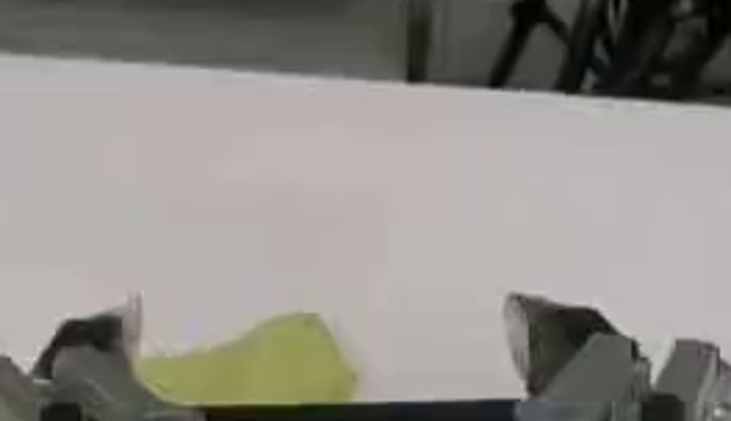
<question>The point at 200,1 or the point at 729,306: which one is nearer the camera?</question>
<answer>the point at 729,306</answer>
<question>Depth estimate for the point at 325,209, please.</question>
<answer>approximately 0.347 m</answer>
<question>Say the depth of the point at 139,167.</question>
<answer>approximately 0.363 m</answer>
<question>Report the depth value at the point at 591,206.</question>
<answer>approximately 0.353 m</answer>
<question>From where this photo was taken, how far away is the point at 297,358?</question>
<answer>approximately 0.276 m</answer>
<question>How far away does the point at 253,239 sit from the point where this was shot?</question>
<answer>approximately 0.330 m</answer>
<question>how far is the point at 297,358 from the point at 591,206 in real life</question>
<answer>approximately 0.138 m</answer>
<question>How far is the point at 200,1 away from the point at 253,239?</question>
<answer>approximately 0.976 m</answer>
